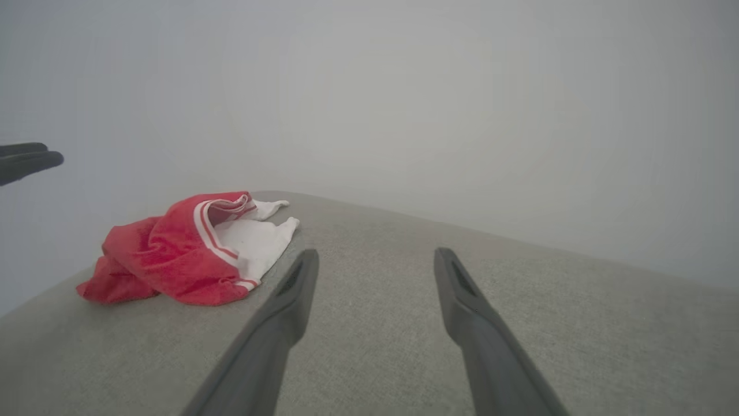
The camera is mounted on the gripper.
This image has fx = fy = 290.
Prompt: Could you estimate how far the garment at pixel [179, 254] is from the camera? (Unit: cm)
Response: Maybe 28.8 cm.

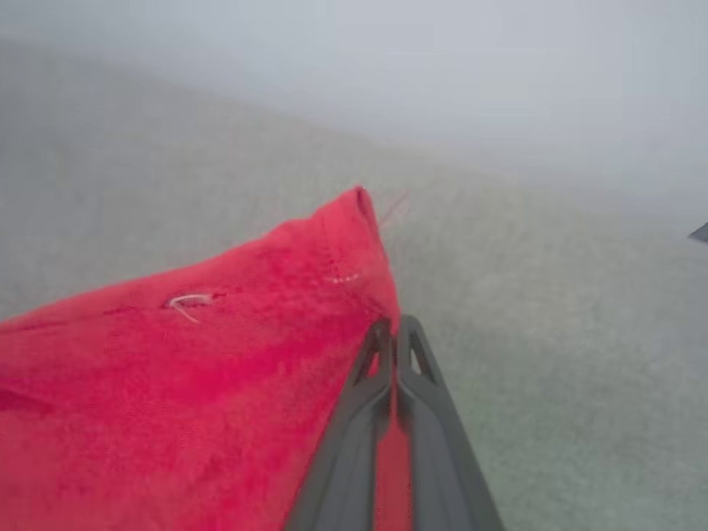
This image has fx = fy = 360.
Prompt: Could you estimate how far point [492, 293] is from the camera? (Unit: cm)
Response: Maybe 20.7 cm.

